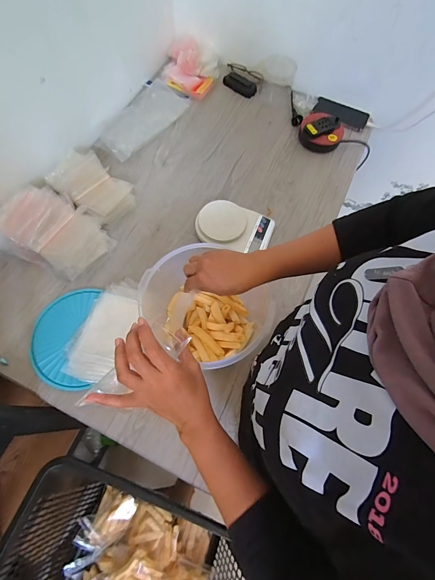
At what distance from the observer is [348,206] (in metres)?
1.346

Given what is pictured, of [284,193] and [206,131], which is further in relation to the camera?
[206,131]

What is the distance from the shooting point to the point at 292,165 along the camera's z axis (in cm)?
84.8

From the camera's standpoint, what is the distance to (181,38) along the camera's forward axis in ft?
3.178

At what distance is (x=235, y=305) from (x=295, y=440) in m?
0.396

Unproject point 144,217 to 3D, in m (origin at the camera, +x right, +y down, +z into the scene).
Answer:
(-0.182, -0.181, 0.755)

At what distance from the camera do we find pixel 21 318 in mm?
645

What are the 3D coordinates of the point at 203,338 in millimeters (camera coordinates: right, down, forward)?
(-27, 96, 601)

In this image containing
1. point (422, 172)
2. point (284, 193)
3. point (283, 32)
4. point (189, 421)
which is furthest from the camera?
point (422, 172)

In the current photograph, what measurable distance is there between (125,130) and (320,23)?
607 millimetres

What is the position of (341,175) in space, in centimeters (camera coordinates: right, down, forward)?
(35.2, -32.7, 86.3)

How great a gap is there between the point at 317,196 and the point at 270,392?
663 millimetres

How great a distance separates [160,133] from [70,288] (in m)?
0.511

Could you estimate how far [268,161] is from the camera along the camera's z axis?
2.812 feet

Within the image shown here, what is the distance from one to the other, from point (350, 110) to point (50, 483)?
1262 mm

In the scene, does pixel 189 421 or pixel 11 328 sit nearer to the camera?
pixel 189 421

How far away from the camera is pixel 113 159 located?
0.814 metres

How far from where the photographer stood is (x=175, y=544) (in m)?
0.696

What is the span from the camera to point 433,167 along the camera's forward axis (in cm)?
106.4

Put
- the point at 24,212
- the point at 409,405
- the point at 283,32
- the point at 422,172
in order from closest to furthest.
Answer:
1. the point at 409,405
2. the point at 24,212
3. the point at 283,32
4. the point at 422,172

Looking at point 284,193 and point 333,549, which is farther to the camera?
point 284,193

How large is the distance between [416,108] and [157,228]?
88.9cm

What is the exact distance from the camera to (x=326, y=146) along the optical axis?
0.866m
